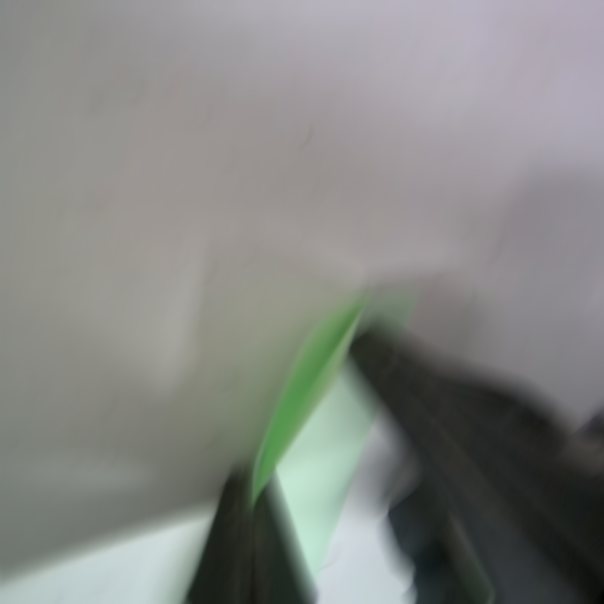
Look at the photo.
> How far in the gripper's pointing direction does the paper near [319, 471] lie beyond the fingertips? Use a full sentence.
For the fingertips to be even with the paper near [319, 471], the arm must advance 1.2 cm.
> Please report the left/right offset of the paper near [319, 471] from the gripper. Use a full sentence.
Relative to the jaws, the side-to-side position of the paper near [319, 471] is 2.1 cm to the right.
